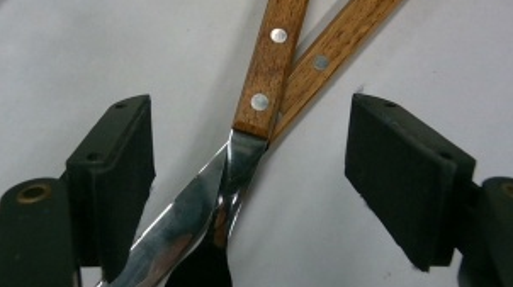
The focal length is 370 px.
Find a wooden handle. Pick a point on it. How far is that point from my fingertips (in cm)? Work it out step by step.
Where the fingertips would meet: at (252, 120), depth ~ 11.4 cm
Wooden handle: at (269, 68), depth ~ 12.9 cm
Forward = object depth - fingertip depth = 12.9 - 11.4 = 1.5 cm
Right of the fingertips ~ 0.7 cm
Down from the fingertips ~ -1.7 cm
Distance = sqrt(forward**2 + right**2 + down**2) = sqrt(1.5**2 + 0.7**2 + (-1.7)**2) = 2.4 cm
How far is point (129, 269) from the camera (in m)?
0.126
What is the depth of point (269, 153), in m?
0.141
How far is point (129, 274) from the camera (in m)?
0.125
